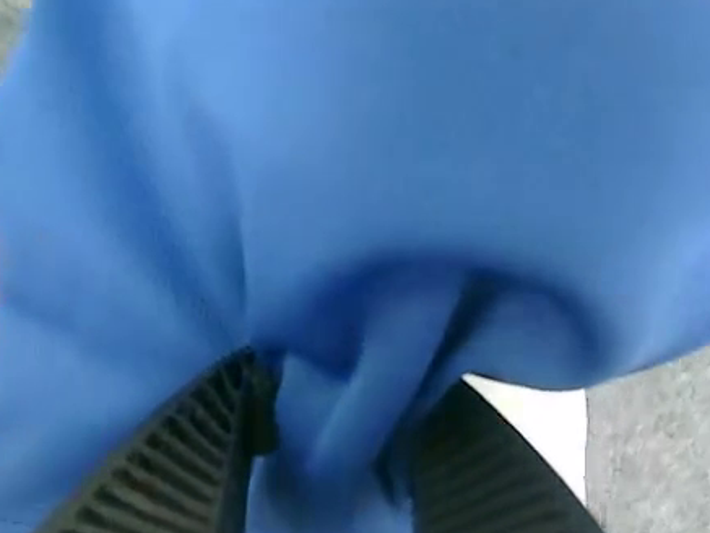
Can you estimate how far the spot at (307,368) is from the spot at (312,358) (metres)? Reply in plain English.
The distance of the spot at (312,358) from the spot at (307,368) is about 0.002 m.
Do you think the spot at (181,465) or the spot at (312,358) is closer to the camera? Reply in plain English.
Comparing how far the spot at (181,465) and the spot at (312,358) are from the camera, the nearer is the spot at (181,465).
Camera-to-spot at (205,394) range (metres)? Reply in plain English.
Seen from the camera, the spot at (205,394) lies at a depth of 0.114 m.
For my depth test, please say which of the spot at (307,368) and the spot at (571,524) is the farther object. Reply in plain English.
From the camera's viewpoint, the farther of the spot at (307,368) and the spot at (571,524) is the spot at (307,368).
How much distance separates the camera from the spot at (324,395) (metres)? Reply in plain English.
Looking through the camera, the spot at (324,395) is about 0.123 m away.
